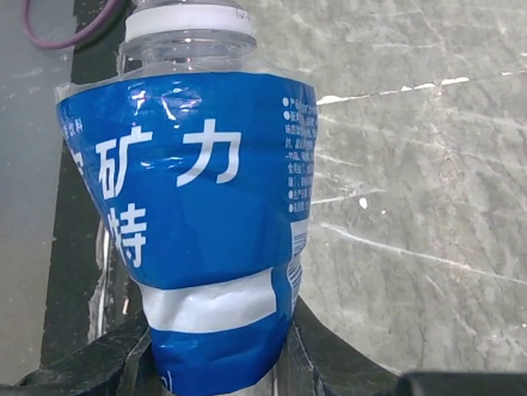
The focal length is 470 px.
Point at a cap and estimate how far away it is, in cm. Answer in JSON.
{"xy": [181, 17], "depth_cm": 10.1}
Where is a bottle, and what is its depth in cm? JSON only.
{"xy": [194, 146], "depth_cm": 8.8}
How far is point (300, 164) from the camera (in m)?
0.10
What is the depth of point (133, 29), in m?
0.11
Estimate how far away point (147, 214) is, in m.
0.09
